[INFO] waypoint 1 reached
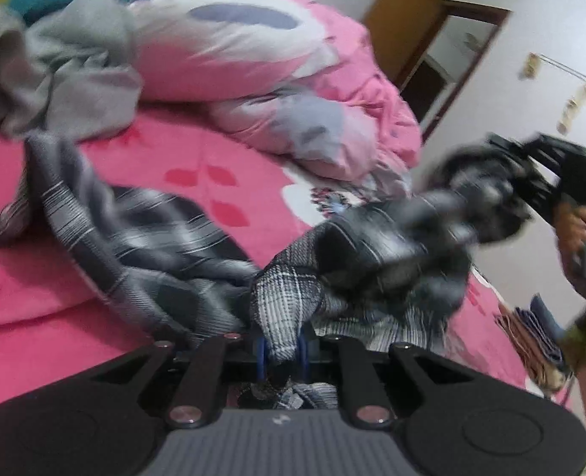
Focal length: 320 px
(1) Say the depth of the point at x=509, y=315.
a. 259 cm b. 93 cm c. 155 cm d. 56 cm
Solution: d
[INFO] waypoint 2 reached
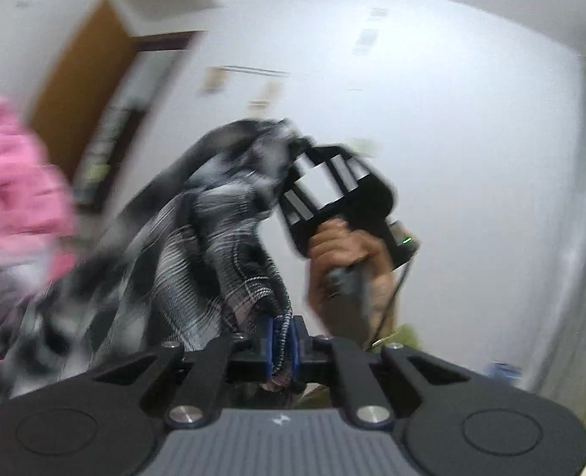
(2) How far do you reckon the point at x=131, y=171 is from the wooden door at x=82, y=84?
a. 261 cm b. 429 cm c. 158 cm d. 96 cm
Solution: d
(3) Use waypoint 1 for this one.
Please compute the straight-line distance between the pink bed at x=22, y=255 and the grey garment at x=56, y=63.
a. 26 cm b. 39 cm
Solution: a
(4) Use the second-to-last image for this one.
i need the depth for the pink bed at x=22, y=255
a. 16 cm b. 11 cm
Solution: a
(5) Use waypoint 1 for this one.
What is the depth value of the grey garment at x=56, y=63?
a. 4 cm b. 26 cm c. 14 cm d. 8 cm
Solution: b
